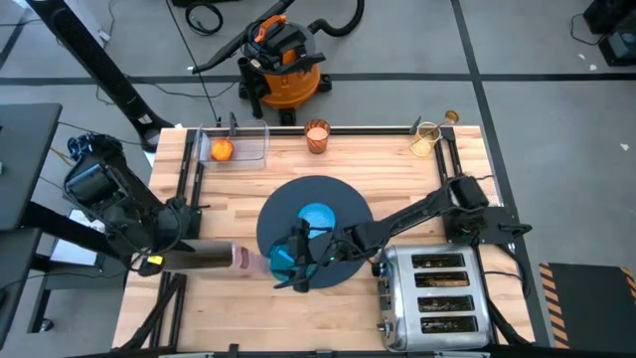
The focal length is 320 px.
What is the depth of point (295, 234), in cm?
80.2
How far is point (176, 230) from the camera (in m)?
0.606
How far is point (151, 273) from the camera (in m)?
0.599
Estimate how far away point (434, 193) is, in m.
0.672
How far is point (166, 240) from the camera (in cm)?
64.5
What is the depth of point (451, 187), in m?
0.716
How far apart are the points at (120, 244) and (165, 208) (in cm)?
17.9
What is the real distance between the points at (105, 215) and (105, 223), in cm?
3.1
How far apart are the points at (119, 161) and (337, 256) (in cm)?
57.6
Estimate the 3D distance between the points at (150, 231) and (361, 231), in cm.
43.9
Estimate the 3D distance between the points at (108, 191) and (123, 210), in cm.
4.7
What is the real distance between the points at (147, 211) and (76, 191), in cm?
12.3
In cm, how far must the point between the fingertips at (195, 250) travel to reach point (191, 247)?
2.0
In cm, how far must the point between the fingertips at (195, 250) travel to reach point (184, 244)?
4.2
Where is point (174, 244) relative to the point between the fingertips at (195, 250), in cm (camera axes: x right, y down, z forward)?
-1.8, -2.7, -6.7
